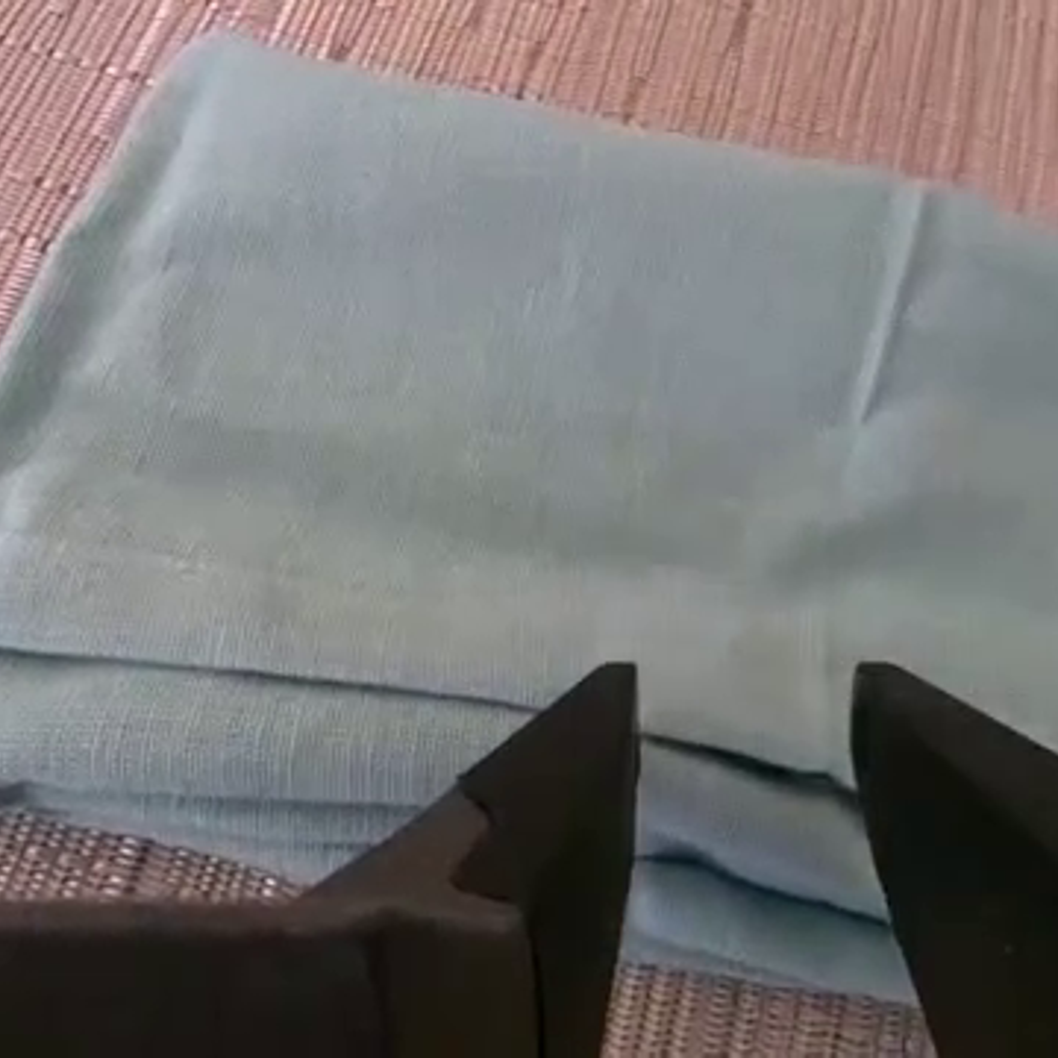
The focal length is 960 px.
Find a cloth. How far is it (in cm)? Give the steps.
Position in the image: (492, 395)
Edge pixels: (684, 963), (827, 165)
Apparent span = √((827 − 684)² + (963 − 165)²) = 811 px
True span ≈ 12.5 cm
Depth = focal length × true span ÷ apparent span = 960 × 12.5 ÷ 811 = 14.8 cm
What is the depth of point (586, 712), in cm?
9.0
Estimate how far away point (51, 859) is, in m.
0.129
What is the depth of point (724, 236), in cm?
15.4
